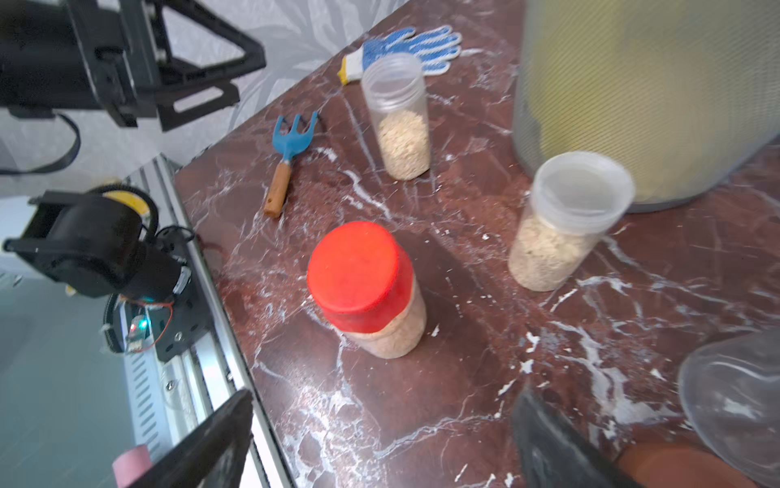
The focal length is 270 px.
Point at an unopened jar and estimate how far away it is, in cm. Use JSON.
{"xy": [364, 288], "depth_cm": 17.0}
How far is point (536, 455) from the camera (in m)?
0.082
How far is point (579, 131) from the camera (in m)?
0.236
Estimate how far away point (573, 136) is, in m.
0.244
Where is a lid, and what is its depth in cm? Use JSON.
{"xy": [583, 185], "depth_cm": 18.1}
